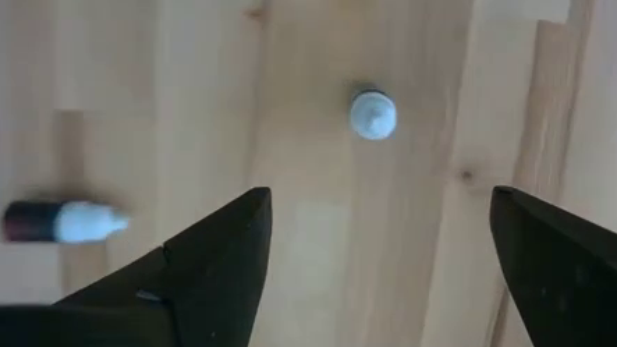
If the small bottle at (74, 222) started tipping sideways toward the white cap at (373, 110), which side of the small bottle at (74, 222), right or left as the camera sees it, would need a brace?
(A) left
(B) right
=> (B)
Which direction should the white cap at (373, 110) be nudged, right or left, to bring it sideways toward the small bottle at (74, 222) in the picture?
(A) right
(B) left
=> (B)
